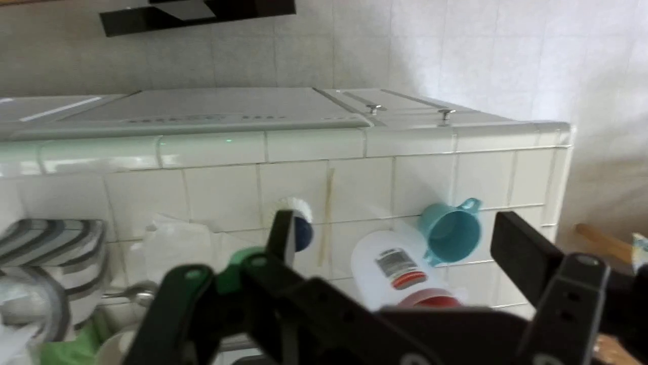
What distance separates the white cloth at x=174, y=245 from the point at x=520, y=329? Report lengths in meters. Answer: 0.578 meters
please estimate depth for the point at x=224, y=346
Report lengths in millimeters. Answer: 667 millimeters
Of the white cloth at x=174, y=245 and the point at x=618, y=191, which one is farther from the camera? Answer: the point at x=618, y=191
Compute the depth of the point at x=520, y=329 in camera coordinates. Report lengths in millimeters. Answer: 89 millimeters
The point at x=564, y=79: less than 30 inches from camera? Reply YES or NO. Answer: NO
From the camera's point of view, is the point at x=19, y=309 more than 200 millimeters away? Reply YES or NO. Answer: YES
